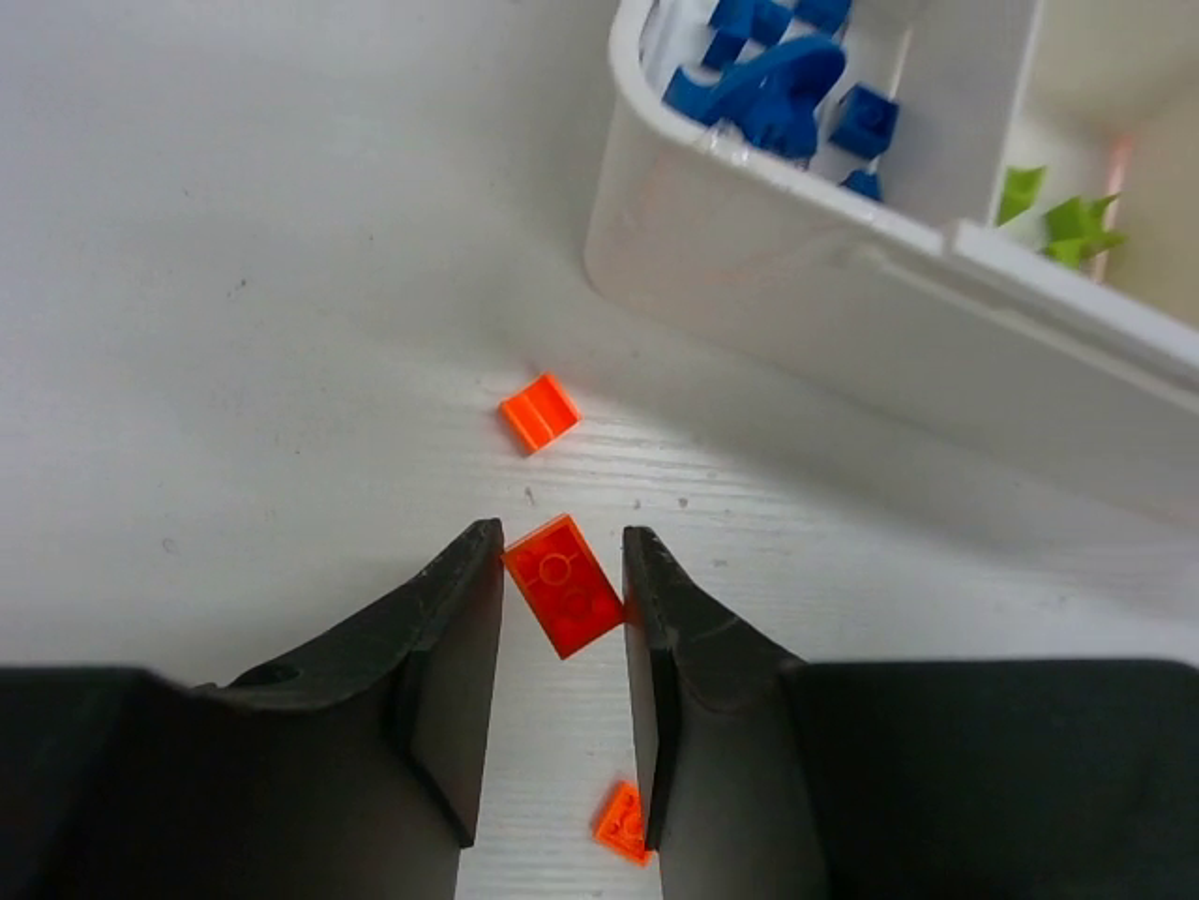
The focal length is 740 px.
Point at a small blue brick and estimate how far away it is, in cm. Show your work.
Location: (868, 117)
Edge pixels: (851, 150), (880, 93)
Apparent size = √((880 − 851)² + (150 − 93)²) = 64 px
True size ≈ 1.9 cm
Distance from the camera = focal length × true size / apparent size = 740 × 1.9 / 64 = 22.0 cm
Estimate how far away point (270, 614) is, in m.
0.180
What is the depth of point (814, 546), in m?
0.213
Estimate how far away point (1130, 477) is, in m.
0.204
